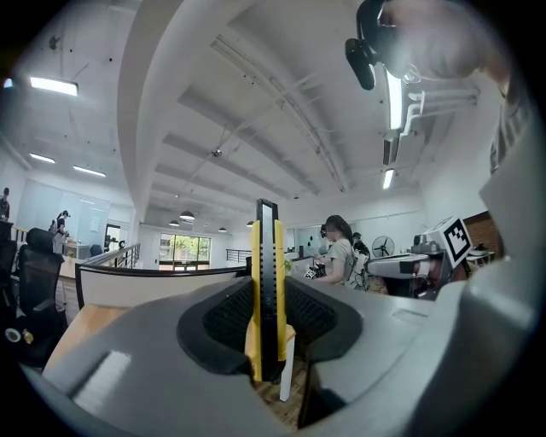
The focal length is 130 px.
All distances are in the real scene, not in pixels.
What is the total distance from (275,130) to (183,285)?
3161mm

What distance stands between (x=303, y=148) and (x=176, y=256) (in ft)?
25.75

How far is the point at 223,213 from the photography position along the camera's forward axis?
7476 mm

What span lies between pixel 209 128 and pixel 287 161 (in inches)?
91.75

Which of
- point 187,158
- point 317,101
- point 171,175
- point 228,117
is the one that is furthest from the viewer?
point 171,175

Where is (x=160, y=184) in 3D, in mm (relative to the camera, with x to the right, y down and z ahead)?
(-4660, -1344, 4444)

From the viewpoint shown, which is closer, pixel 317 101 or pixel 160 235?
pixel 317 101

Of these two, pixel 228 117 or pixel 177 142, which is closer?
pixel 228 117

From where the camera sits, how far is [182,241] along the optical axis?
20.939 ft

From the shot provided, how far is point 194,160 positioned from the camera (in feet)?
11.53

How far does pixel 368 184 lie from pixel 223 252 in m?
8.25

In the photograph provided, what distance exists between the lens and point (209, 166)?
387.3cm

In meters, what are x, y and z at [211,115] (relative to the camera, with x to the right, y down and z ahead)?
(-1.125, -1.920, 1.960)

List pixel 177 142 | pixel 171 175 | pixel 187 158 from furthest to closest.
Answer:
pixel 171 175 > pixel 187 158 > pixel 177 142

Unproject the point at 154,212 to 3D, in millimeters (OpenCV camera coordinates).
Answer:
(-6282, -182, 5643)

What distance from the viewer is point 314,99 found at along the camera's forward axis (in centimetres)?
162.3

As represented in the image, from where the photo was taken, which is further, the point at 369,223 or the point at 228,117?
the point at 369,223

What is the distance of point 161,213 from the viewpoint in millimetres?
5890

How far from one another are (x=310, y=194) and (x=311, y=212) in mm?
934

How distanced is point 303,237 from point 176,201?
23.310 feet

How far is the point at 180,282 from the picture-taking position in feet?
2.86

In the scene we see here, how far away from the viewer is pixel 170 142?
100.40 inches

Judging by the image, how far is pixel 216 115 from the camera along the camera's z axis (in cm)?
203.3
